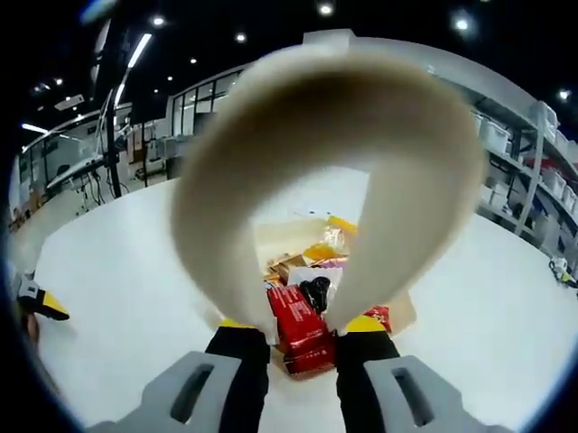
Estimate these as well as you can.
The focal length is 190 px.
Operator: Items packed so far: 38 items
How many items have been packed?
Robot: So far, 38 items have been packed.
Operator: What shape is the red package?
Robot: Roughly rectangular
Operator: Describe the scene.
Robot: A gripper with yellow-tipped fingers is over a white table, at a red package among other small items in an open box. A large, blurry pale object blocks part of the view. Behind it is a big indoor space with ceiling lights, glass partitions and shelves.
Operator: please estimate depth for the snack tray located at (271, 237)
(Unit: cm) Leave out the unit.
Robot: 25.5
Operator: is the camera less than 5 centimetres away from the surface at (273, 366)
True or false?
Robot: false
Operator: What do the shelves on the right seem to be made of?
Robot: Metal
